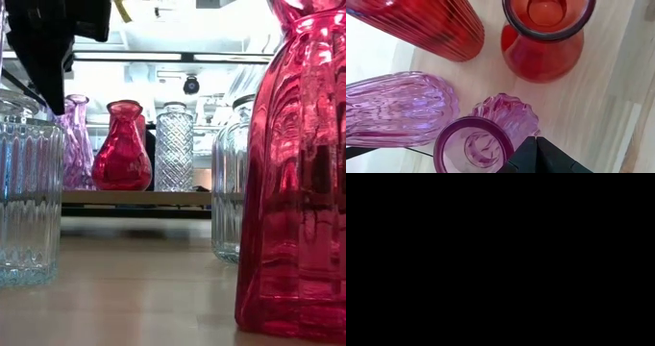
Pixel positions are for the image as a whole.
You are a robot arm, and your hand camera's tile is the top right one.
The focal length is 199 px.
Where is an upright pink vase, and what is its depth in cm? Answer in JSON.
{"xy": [474, 150], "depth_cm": 12.7}
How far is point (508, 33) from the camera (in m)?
0.14
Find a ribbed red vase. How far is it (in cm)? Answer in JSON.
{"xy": [415, 25], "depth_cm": 10.4}
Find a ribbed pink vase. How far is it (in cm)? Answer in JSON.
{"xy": [384, 109], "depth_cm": 12.6}
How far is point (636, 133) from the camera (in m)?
0.23
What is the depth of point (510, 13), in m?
0.09
